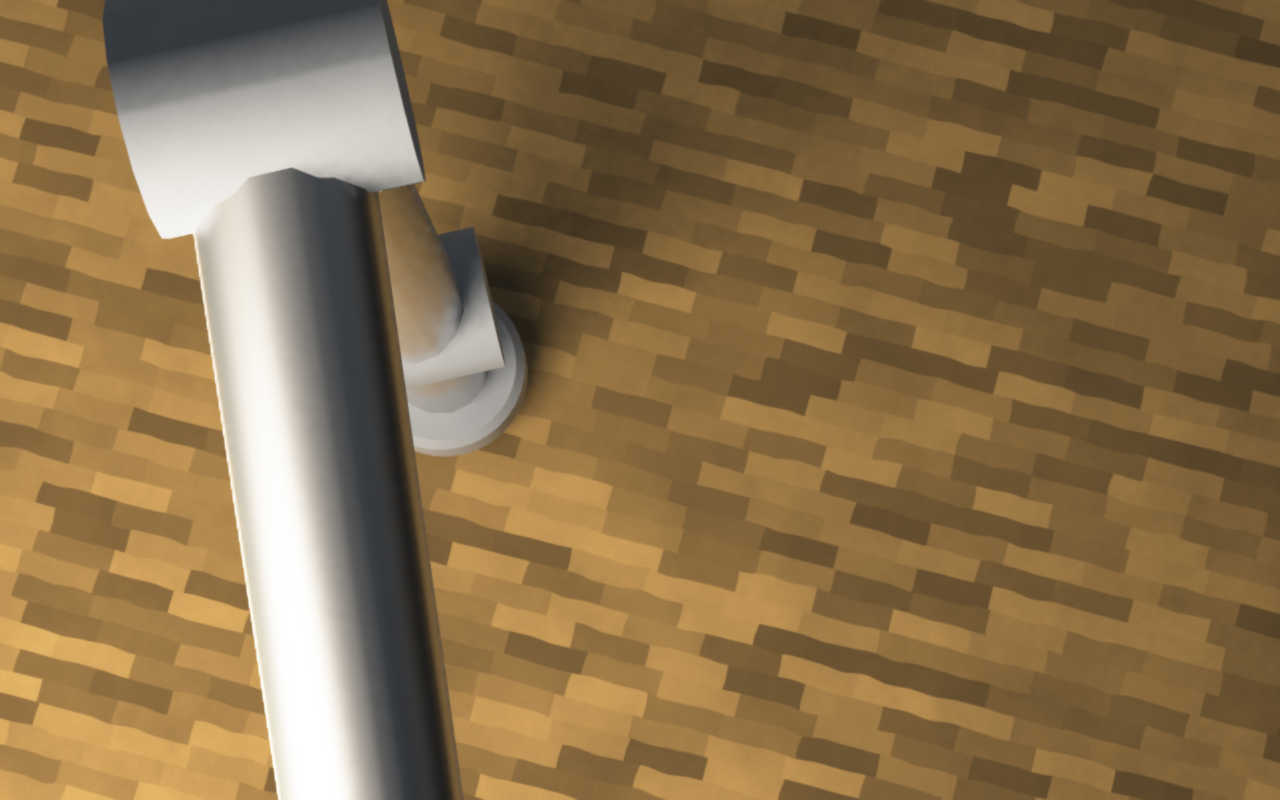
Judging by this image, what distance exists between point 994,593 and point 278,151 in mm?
670

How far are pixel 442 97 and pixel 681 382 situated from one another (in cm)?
18.4

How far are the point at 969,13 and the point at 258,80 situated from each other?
0.70m

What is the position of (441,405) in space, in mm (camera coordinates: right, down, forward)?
(-91, 3, 1142)

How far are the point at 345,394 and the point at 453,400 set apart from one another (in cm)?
53.5

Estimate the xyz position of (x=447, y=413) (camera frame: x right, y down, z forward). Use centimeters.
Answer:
(-9.0, 0.6, 116.8)

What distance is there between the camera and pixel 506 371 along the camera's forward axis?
3.840 feet

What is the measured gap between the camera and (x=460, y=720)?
118.2 cm

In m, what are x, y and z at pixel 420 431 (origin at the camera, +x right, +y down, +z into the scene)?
(-0.103, 0.015, 1.166)

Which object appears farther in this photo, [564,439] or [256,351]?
[564,439]

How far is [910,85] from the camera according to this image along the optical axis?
1225 mm

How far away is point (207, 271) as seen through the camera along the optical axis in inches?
23.87

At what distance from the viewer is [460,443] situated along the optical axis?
1168 millimetres

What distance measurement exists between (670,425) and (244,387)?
608 mm

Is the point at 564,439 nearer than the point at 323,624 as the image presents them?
No

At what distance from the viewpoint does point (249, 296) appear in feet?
1.97

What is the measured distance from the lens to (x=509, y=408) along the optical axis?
1.17 metres

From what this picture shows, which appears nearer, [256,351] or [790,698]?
[256,351]

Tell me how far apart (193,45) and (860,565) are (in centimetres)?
66.3

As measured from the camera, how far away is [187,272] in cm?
121.3

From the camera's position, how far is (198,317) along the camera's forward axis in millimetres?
1210
